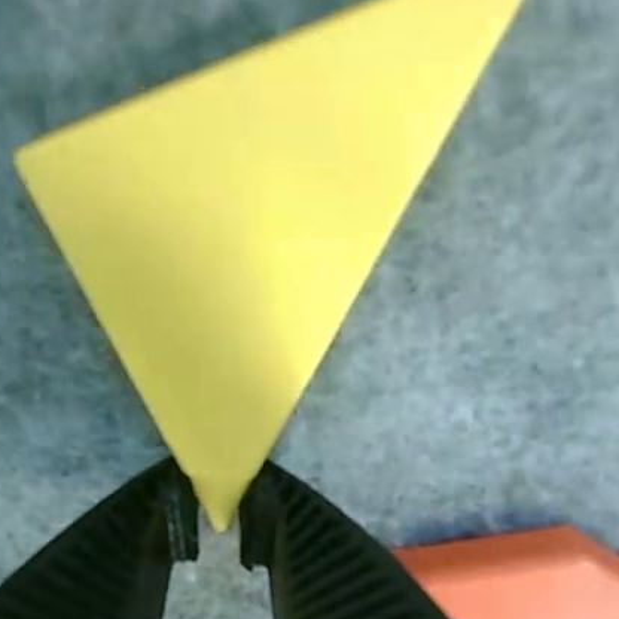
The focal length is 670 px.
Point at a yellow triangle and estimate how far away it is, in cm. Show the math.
Pixel: (220, 210)
Opposite edges: (102, 113), (373, 264)
Apparent size = sqrt((373 - 102)**2 + (264 - 113)**2) = 310 px
Physical size ~ 4.2 cm
Distance = focal length * physical size / apparent size = 670 * 4.2 / 310 = 9.1 cm
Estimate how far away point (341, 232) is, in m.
0.092
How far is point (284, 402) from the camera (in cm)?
10.5
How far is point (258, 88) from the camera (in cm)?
8.5
